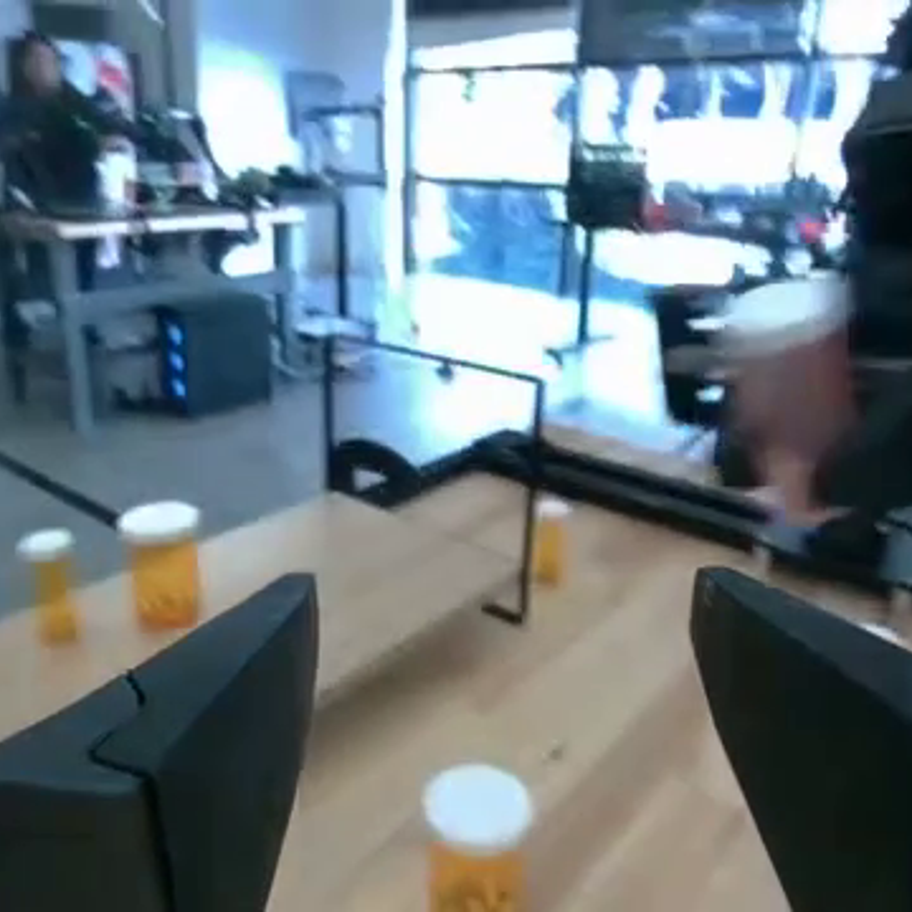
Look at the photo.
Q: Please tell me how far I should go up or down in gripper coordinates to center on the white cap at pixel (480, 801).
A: down by 7.6 in
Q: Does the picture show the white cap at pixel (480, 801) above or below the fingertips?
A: below
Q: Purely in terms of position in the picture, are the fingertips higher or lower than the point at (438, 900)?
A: higher
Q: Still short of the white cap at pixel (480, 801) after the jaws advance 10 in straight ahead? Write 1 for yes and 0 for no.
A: 0
